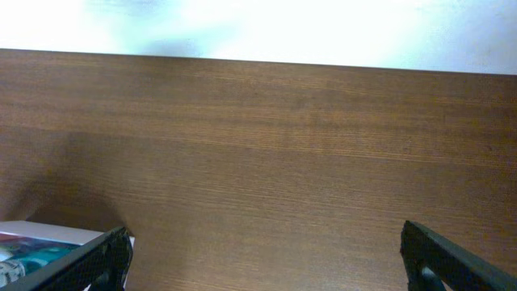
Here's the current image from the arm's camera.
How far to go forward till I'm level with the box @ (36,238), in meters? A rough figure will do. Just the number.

0.17

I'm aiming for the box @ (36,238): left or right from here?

left

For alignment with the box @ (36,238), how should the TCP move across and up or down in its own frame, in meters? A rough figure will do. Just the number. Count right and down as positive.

(-0.27, 0.16)

